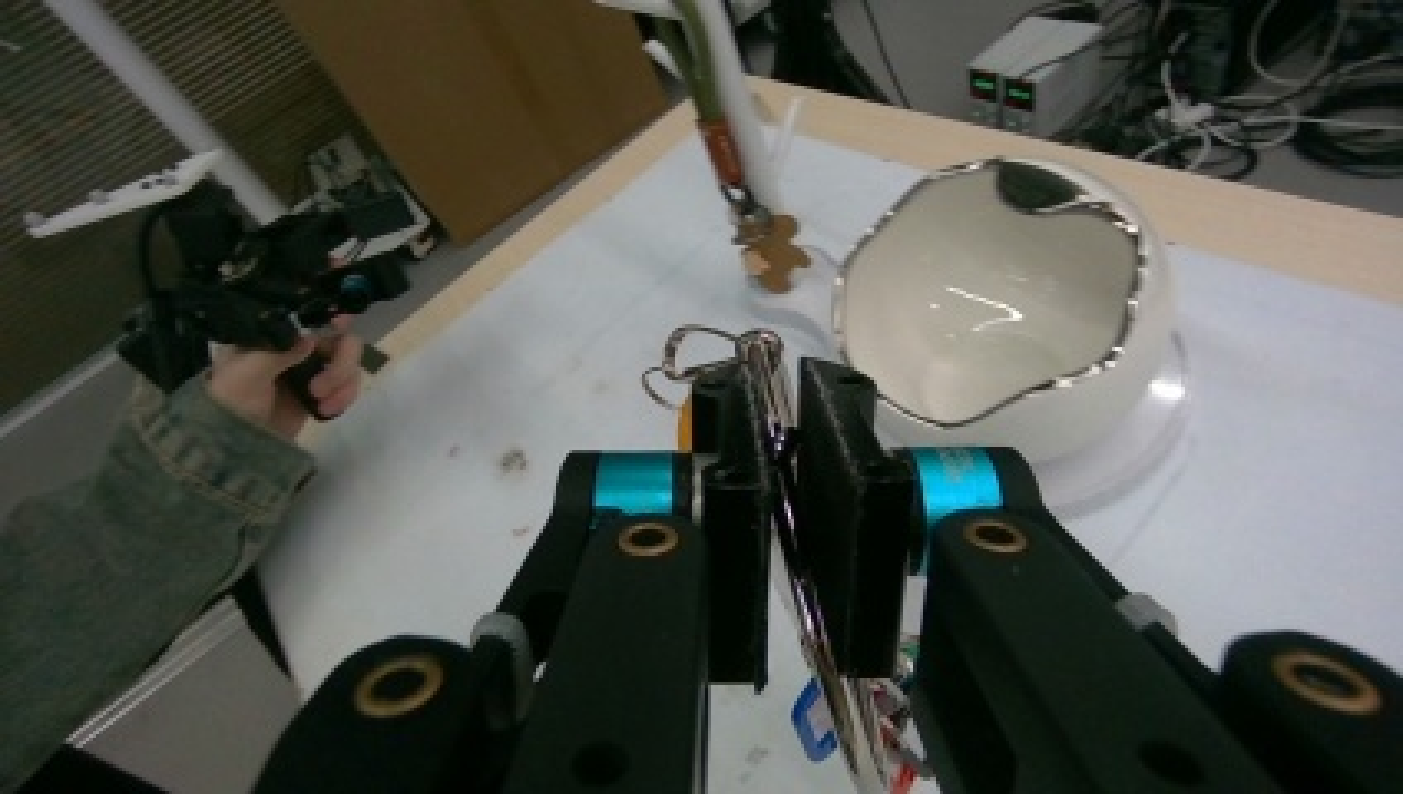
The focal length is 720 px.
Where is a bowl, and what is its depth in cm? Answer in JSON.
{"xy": [1007, 286], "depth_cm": 34.9}
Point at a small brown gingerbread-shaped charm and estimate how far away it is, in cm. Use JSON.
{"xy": [772, 256], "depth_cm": 42.3}
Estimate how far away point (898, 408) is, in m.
0.29
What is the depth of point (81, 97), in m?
1.81
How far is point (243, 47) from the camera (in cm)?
189.8
